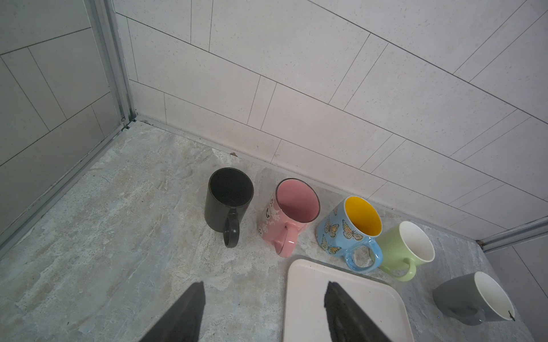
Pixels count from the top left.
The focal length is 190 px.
Using the black mug located at (221, 217) as the anchor, say whether the blue butterfly mug located at (349, 229) is right or left of it in the image.
Right.
Should the gripper translate right or left in the image frame to increase separation from the pink mug located at (282, 213)?
Left.
